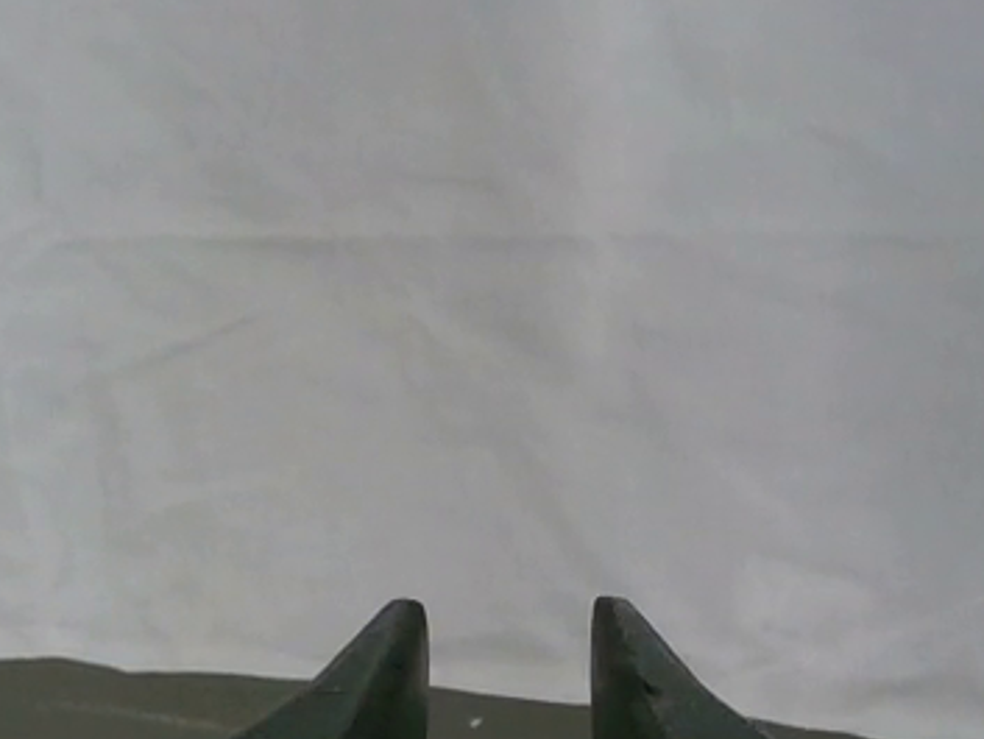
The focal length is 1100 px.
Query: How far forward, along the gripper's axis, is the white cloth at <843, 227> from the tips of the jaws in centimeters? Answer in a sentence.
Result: The white cloth at <843, 227> lies ahead of the gripper tips, along the gripper axis, by 11.1 cm.
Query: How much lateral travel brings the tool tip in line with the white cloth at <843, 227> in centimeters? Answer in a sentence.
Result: The side-to-side move that centers the gripper on the white cloth at <843, 227> is 7.0 cm to the right.
